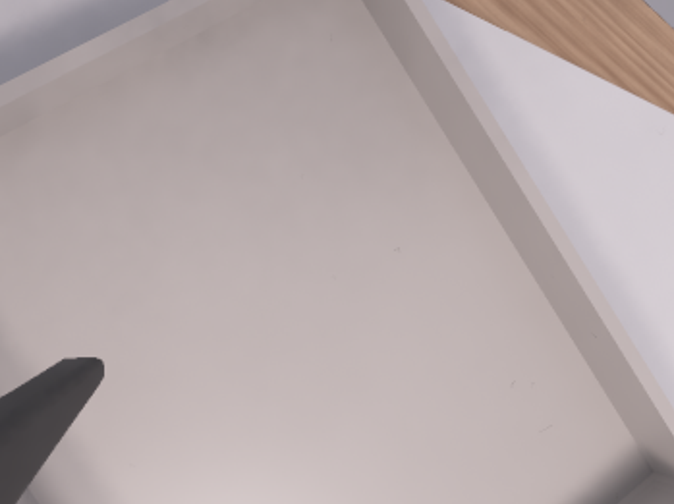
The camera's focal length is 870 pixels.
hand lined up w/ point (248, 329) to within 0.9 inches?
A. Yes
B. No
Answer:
B
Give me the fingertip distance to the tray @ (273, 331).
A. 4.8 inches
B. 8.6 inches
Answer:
A
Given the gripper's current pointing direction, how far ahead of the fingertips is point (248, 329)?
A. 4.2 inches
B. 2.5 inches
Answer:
A
